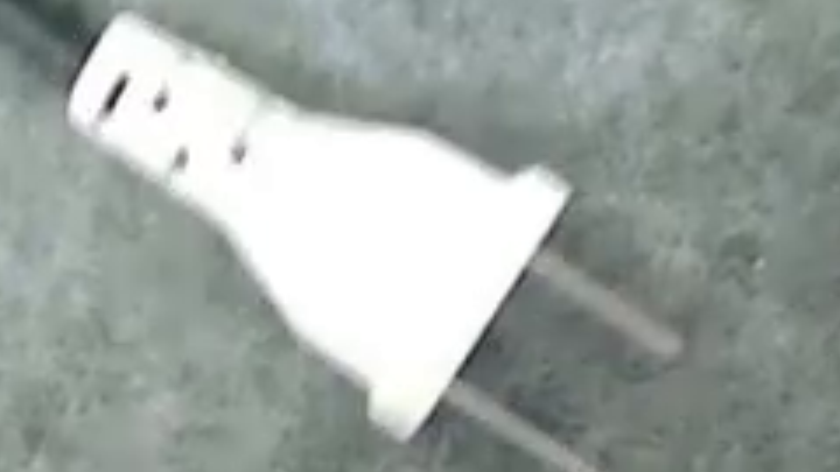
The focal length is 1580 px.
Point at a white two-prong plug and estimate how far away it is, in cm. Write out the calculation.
Pixel: (386, 242)
Edge pixels: (284, 319), (454, 147)
Span in pixels = √((454 - 284)² + (319 - 147)²) = 242 px
Real span ≈ 1.9 cm
Depth = focal length · real span / span in pixels = 1580 · 1.9 / 242 = 12.4 cm
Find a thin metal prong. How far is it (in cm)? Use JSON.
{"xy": [477, 403], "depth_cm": 14.1}
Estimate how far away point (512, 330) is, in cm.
14.0
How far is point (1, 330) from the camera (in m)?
0.138
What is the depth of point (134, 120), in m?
0.131
